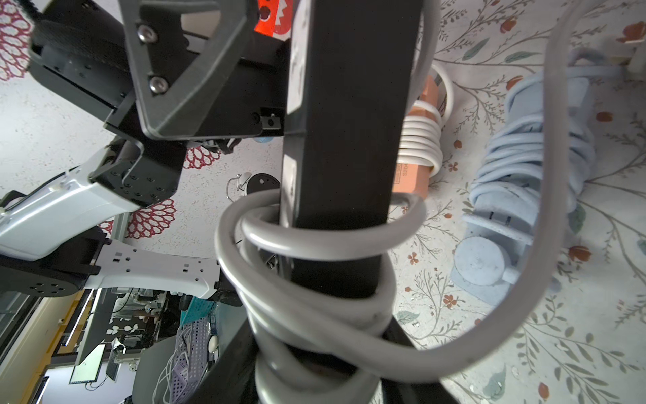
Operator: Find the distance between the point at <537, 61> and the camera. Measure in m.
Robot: 0.229
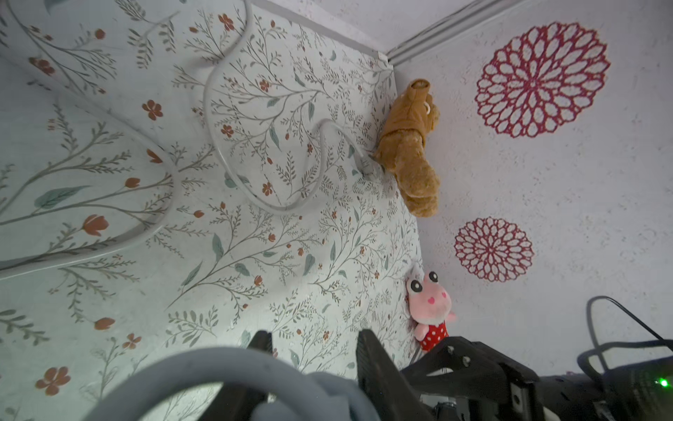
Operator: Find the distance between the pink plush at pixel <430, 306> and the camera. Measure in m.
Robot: 0.573
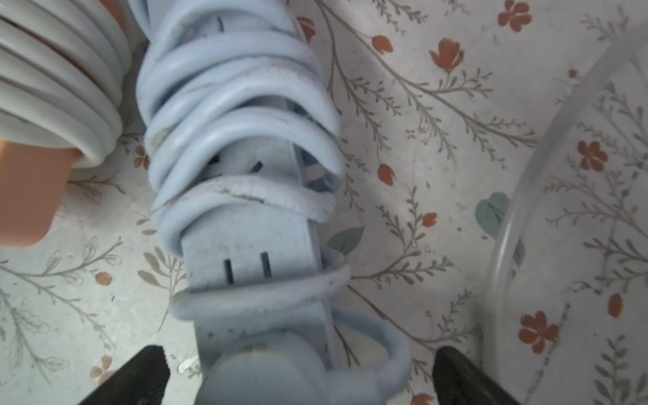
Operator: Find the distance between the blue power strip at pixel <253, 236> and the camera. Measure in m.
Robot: 0.080
